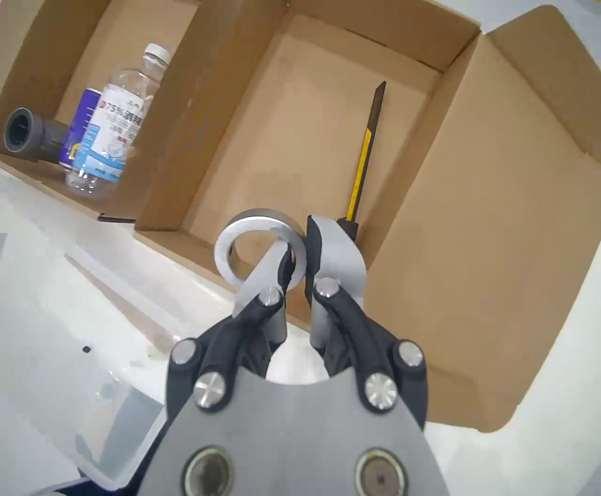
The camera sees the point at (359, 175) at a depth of 241 millimetres.
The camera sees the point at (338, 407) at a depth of 54 millimetres.
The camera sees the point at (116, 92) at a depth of 210 millimetres.
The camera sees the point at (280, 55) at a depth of 259 millimetres.
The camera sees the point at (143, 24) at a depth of 270 millimetres.
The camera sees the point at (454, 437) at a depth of 253 millimetres.
